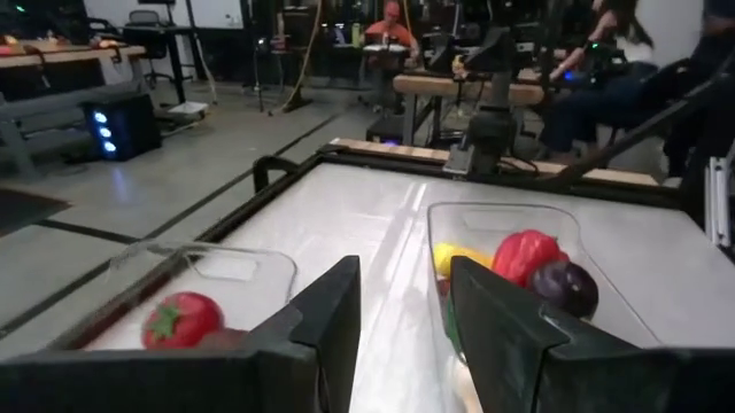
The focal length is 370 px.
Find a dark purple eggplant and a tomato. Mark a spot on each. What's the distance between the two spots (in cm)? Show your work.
Dark purple eggplant: at (559, 282), depth ≈ 34.1 cm
Tomato: at (187, 317), depth ≈ 33.1 cm
Offset in the image plane ≈ 33.9 cm
Depth offset = 34.1 − 33.1 = 1.0 cm
Straight-line distance = √(offset in the image plane² + depth offset²) = √(33.9² + 1.0²) = 33.9 cm
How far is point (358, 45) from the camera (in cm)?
393.3
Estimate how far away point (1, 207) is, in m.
2.20
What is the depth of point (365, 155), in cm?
86.5
